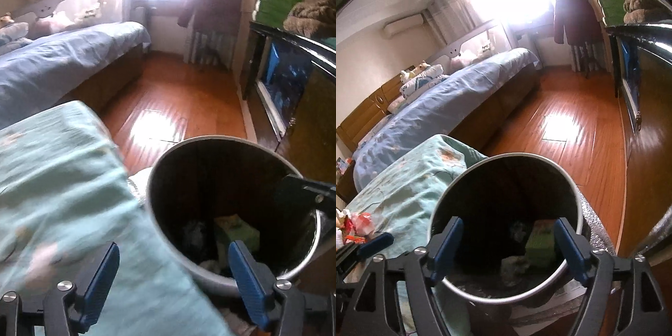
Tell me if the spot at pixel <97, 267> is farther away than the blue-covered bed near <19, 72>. nope
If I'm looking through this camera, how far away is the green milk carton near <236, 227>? 30 centimetres from the camera.
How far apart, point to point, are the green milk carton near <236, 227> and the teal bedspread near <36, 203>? I'd say 28 centimetres.
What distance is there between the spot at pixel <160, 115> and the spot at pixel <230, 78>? Straight line: 106 centimetres.
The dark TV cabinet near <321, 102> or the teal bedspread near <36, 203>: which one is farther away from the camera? The dark TV cabinet, it's more distant.
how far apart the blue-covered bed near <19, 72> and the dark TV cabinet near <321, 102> Around 83 centimetres, point to point.
